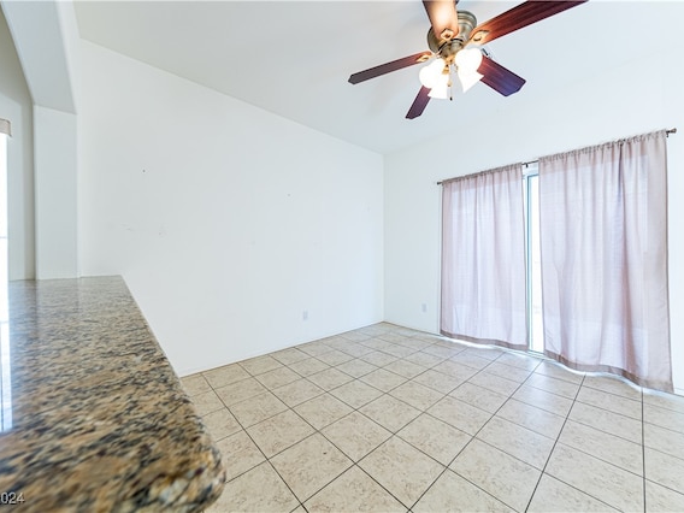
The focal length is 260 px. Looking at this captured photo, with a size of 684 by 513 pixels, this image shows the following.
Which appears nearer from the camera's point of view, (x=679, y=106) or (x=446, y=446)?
(x=446, y=446)

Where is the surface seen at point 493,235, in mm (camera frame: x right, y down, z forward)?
(1731, -241, 3037)

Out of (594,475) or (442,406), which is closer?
(594,475)

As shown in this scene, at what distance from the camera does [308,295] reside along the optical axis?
11.1 ft

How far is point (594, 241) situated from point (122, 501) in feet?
10.7

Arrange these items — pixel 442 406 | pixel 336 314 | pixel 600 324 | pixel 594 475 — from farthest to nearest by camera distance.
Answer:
1. pixel 336 314
2. pixel 600 324
3. pixel 442 406
4. pixel 594 475

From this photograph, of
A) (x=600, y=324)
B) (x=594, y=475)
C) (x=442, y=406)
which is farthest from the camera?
(x=600, y=324)

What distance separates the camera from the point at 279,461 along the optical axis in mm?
1486

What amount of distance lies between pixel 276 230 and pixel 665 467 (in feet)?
10.9

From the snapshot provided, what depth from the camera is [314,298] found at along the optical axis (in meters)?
3.45

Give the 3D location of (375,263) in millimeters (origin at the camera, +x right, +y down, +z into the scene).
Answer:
(520, 107, 4188)

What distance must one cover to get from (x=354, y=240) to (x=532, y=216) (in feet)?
7.10

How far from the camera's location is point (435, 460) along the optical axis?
1.48 meters

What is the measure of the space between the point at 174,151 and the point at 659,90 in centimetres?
408

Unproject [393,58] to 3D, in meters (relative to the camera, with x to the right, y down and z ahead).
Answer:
(0.42, -1.62, 2.17)

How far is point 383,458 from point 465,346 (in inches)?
82.0

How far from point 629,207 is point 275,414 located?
3269mm

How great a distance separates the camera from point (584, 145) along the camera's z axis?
2450 millimetres

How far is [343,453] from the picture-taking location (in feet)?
5.05

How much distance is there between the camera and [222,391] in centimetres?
219

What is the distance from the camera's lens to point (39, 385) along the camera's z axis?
412 mm

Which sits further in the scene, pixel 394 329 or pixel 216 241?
pixel 394 329

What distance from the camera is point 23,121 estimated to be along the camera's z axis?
1.81m
